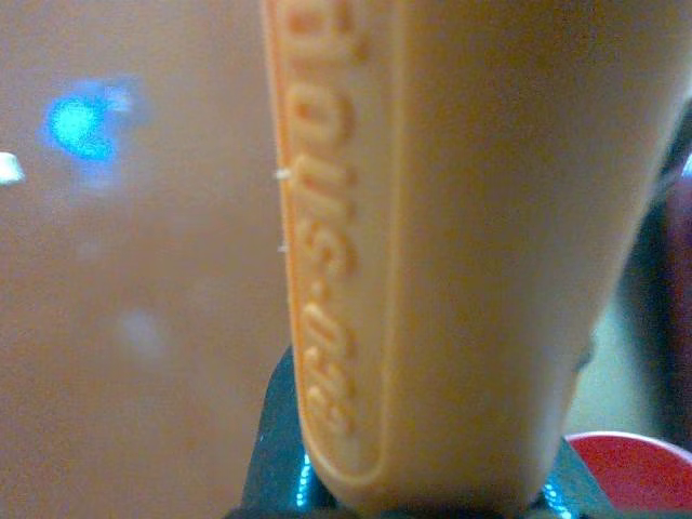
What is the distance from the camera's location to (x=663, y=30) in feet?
0.124

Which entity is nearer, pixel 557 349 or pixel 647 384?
pixel 557 349

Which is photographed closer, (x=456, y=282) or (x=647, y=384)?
(x=456, y=282)

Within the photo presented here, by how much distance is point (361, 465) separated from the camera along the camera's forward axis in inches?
2.46

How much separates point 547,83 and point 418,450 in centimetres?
4.6

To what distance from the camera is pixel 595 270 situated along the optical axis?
5.0 centimetres

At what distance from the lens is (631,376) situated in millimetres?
865

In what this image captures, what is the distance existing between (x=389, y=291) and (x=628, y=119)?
1.15 inches

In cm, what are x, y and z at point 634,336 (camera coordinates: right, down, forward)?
(55.6, 15.3, 85.8)

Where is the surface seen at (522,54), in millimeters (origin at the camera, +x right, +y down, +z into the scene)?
(15, -18, 38)

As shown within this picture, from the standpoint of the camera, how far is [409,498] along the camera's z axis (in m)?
0.062

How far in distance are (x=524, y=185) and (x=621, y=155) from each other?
0.010 m

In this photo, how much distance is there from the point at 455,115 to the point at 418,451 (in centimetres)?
4.3

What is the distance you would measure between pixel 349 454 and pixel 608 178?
0.048 metres

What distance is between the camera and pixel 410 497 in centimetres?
6.2

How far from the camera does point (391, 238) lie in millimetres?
48

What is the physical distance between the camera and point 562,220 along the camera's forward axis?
0.045m

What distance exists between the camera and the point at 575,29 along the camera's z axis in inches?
1.44

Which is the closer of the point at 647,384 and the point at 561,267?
the point at 561,267

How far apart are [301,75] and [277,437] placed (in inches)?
2.14

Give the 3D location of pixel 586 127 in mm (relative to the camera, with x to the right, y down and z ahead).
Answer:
(22, -12, 41)
